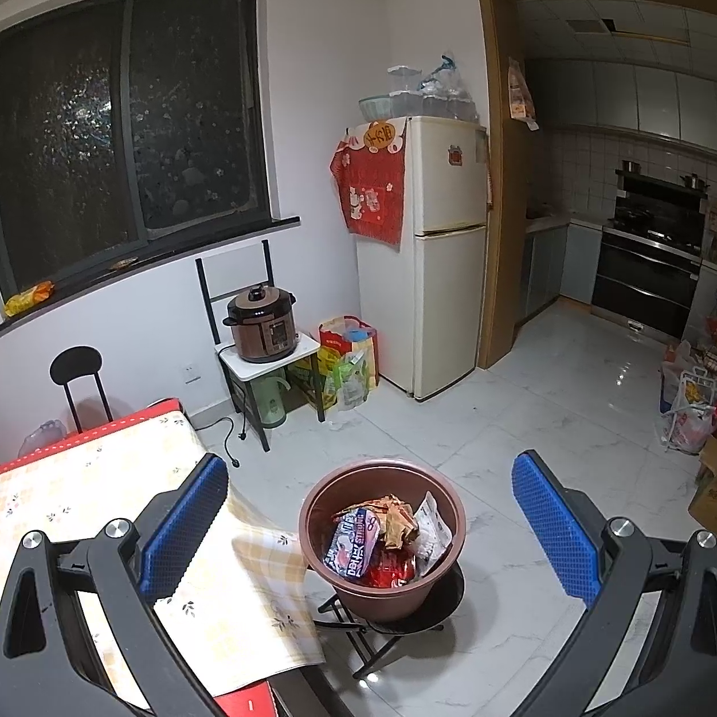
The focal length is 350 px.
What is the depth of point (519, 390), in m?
1.848
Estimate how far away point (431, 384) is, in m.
1.795
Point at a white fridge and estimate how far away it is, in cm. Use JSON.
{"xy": [444, 259], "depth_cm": 148.9}
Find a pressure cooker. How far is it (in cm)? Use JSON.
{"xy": [261, 325], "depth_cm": 131.0}
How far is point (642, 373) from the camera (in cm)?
186.2
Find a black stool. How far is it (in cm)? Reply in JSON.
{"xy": [77, 373], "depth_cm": 95.6}
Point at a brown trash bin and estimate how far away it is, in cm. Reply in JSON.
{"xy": [415, 588], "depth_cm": 39.3}
